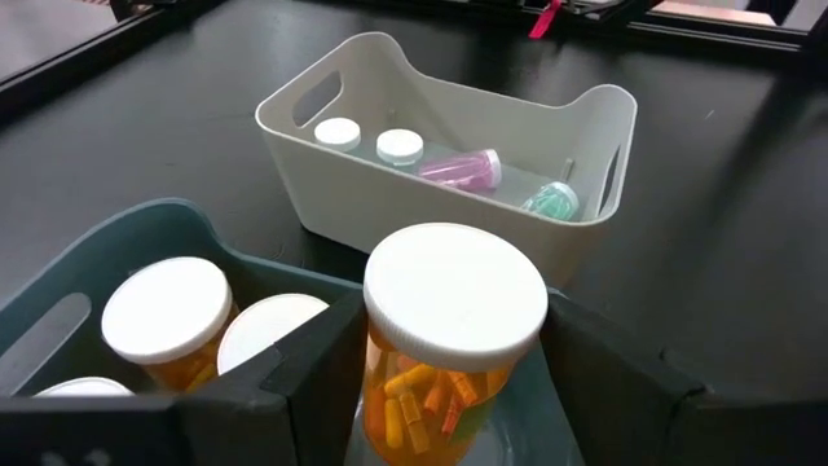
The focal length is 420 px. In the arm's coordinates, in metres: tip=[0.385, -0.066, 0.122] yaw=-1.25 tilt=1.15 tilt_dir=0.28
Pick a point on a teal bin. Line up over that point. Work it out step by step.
Teal bin: pixel (142, 253)
Spot straight below the gripper: (456, 310)
Error right in the image ≈ -0.124 m
Error up in the image ≈ 0.058 m
Image right, in the arm's axes = (cos(yaw), sin(yaw)) = (cos(-1.25), sin(-1.25)) = (0.315, -0.949)
Image up, in the arm's axes = (-sin(yaw), cos(yaw)) = (0.949, 0.315)
Move = error right · image right + error up · image up = -0.124 · (0.315, -0.949) + 0.058 · (0.949, 0.315) = (0.016, 0.136) m
New position = tip + move = (0.385, -0.066) + (0.016, 0.136) = (0.401, 0.070) m
Distance to move = √(0.016² + 0.136²) = 0.137 m
Already lined up (within 0.02 m)? 0.137 ≥ 0.02, so no
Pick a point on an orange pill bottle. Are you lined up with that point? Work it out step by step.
Orange pill bottle: pixel (452, 339)
Spot straight below the gripper: (456, 310)
Error right in the image ≈ -0.004 m
Error up in the image ≈ -0.020 m
Image right, in the arm's axes = (cos(yaw), sin(yaw)) = (cos(-1.25), sin(-1.25)) = (0.315, -0.949)
Image up, in the arm's axes = (-sin(yaw), cos(yaw)) = (0.949, 0.315)
Move = error right · image right + error up · image up = -0.004 · (0.315, -0.949) + (-0.020) · (0.949, 0.315) = (-0.020, -0.003) m
New position = tip + move = (0.385, -0.066) + (-0.020, -0.003) = (0.365, -0.069) m
Distance to move = √((-0.020)² + (-0.003)²) = 0.02022 m
Lined up (within 0.02 m)? 0.02022 ≥ 0.02, so no
